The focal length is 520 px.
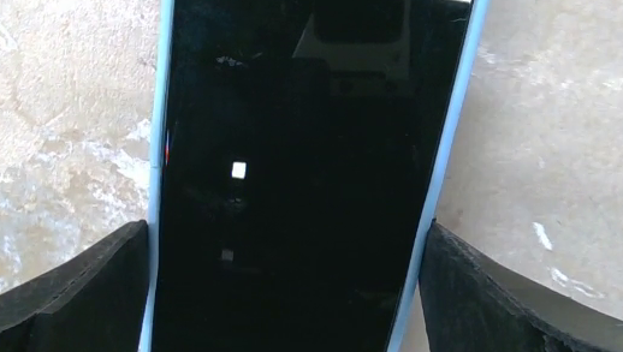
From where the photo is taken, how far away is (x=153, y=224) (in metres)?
0.138

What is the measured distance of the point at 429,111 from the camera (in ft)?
0.414

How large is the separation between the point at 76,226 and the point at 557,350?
160 mm

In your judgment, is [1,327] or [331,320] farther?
[331,320]

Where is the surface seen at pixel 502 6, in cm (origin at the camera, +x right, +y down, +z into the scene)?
(5.3, -4.7, 14.7)

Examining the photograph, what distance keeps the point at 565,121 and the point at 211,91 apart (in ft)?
0.331

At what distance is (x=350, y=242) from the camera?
0.450ft

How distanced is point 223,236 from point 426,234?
54mm

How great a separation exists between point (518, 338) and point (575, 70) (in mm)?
95

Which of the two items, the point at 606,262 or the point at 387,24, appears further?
the point at 606,262

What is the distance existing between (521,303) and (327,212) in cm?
5.7

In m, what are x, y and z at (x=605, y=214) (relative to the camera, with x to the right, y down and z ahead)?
(0.087, 0.011, 0.157)

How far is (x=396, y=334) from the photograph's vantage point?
0.145 metres

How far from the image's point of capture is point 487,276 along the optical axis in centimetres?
10.2

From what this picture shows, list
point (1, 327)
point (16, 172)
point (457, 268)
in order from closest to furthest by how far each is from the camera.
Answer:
1. point (1, 327)
2. point (457, 268)
3. point (16, 172)

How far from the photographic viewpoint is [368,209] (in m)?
0.134

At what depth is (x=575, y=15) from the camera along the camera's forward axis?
14.5cm

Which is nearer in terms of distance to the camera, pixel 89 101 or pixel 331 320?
pixel 331 320

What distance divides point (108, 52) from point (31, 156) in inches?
1.88

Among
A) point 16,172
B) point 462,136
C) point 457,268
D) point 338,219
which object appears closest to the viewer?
point 457,268

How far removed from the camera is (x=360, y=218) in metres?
0.135

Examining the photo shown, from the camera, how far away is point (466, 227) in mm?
163

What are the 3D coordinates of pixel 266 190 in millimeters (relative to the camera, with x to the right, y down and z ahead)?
(-12, 4, 134)
